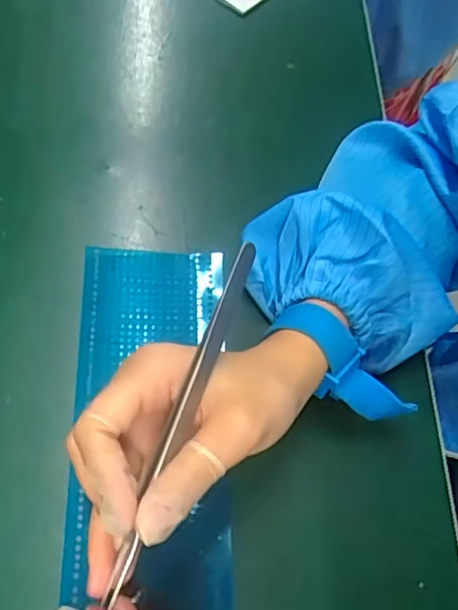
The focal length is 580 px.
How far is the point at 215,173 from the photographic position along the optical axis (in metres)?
0.409

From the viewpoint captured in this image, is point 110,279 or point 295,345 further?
point 110,279

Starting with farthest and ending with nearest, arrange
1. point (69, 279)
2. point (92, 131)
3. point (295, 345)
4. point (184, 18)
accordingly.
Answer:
1. point (184, 18)
2. point (92, 131)
3. point (69, 279)
4. point (295, 345)

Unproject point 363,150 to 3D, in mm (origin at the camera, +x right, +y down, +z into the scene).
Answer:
(75, -87, 370)

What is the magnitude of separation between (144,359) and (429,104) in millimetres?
214

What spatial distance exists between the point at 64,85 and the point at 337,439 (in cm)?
30.4

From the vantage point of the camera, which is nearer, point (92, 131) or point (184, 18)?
point (92, 131)

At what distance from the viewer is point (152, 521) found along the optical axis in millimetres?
204

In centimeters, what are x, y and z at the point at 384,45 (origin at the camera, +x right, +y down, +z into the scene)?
(18.3, -31.4, 80.4)

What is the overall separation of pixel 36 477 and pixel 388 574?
0.188m

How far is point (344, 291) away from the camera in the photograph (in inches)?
11.71

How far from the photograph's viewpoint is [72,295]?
1.134ft

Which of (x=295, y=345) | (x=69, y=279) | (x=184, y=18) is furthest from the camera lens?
(x=184, y=18)

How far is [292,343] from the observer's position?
0.279 m

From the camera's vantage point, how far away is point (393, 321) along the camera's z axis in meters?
0.306

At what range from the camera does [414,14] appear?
77.3 cm

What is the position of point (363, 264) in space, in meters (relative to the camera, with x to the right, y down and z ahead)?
(0.062, -0.017, 0.297)

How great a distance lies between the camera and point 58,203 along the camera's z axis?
14.68 inches

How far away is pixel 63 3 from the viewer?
46.7 centimetres

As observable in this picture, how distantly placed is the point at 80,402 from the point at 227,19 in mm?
317

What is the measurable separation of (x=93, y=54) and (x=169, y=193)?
0.439ft

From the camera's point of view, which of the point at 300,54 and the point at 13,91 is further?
the point at 300,54

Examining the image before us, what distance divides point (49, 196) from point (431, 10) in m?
0.598
